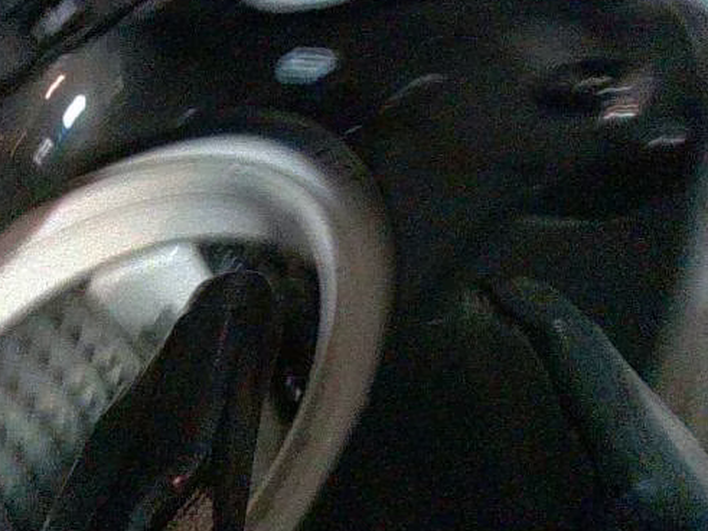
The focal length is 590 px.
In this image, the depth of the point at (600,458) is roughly 6.4 centimetres.
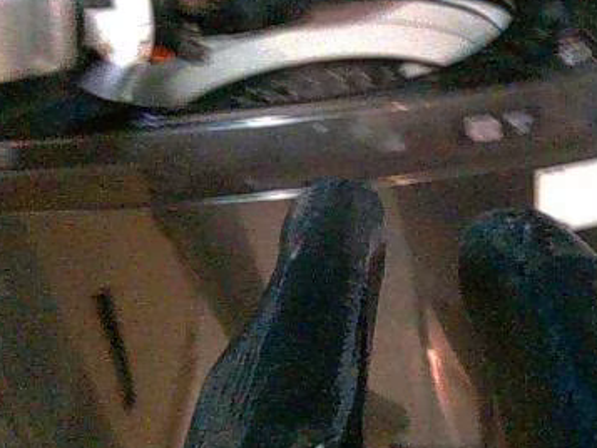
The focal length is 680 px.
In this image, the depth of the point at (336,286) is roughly 7.7 centimetres.
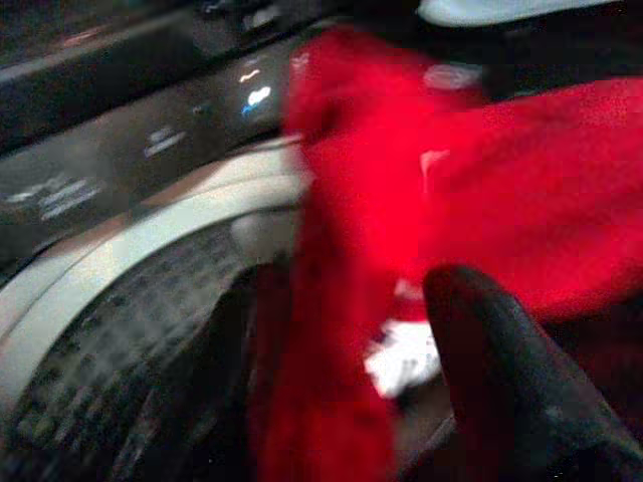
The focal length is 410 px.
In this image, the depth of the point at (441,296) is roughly 9.3 centimetres.
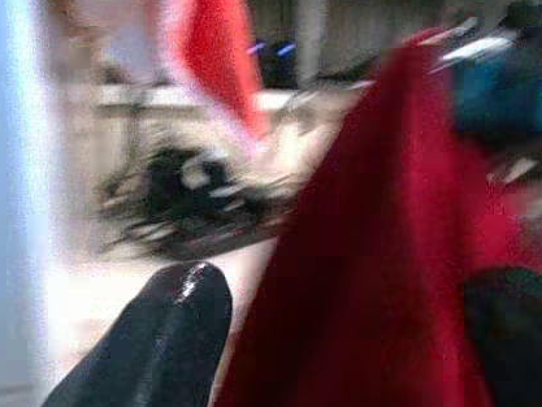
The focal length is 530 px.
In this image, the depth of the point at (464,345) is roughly 9.8 centimetres.
